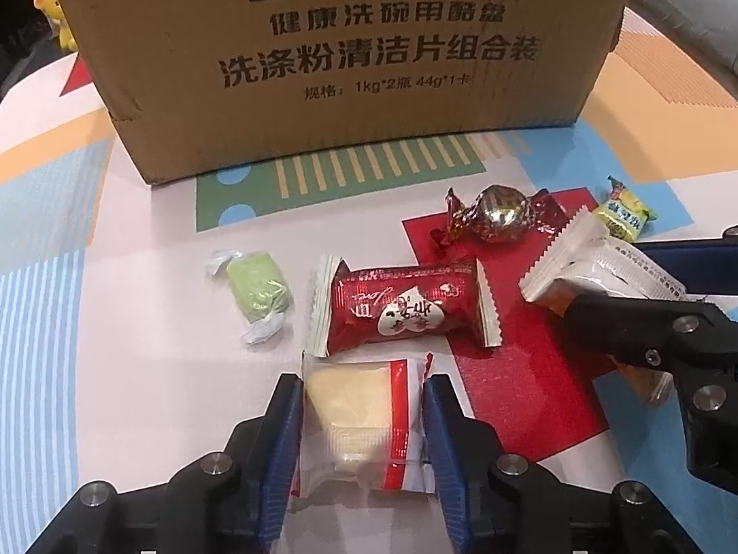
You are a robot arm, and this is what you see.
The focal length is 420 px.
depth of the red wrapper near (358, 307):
129 millimeters
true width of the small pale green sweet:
19 millimeters
